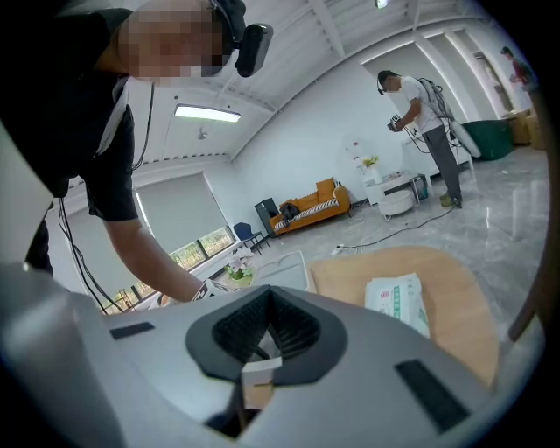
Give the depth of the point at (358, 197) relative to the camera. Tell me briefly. About 244 centimetres.
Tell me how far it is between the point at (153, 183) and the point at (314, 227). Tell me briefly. roughly 378 centimetres
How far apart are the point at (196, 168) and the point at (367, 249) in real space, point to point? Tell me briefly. Straight line: 401 centimetres.
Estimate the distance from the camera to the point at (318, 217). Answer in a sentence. I'd estimate 250 centimetres.
